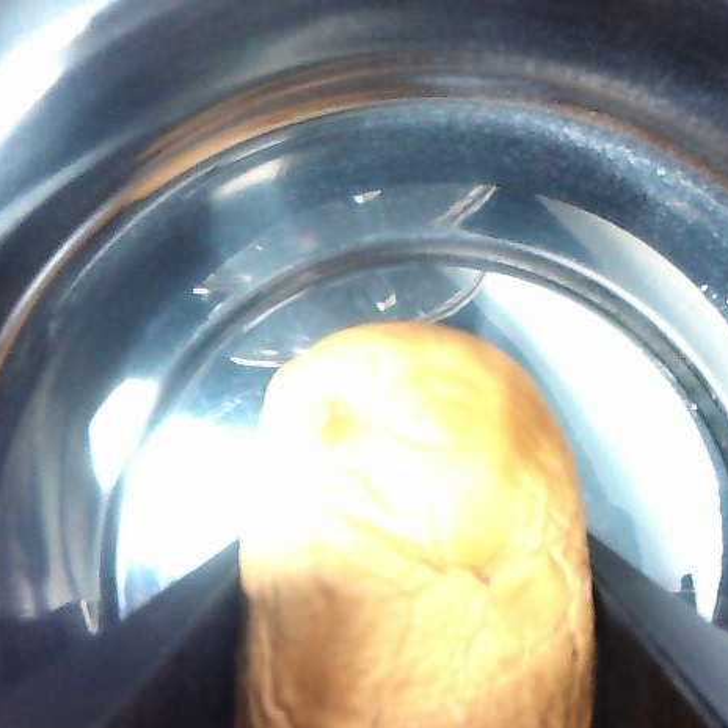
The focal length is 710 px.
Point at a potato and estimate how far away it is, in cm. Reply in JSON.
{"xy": [416, 560], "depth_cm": 8.5}
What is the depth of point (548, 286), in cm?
15.6
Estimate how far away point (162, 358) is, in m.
0.154
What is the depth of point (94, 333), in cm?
14.3
